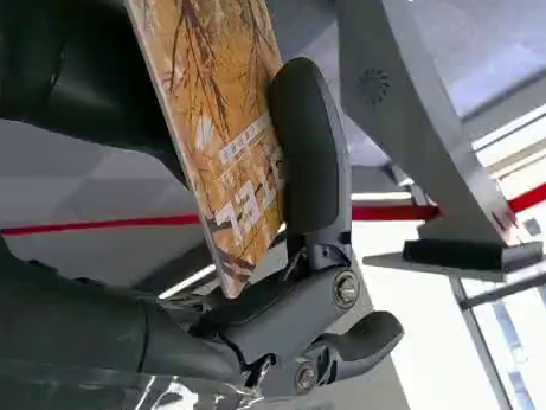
The range from the camera to the spot at (377, 37) is 4 feet.
The spot at (526, 97) has a depth from the camera of 10 feet.
In this photo, of the spot at (193, 258) and the spot at (359, 29), the more distant one is the spot at (193, 258).
As the crow flies, the spot at (193, 258) to the spot at (377, 37) is 9 feet.
The distance from the camera to the spot at (475, 235) is 3 feet.
distance from the spot at (475, 235) to the spot at (359, 29) is roughly 2 feet
Along the camera's viewing axis, the spot at (391, 68) is 4 feet out.
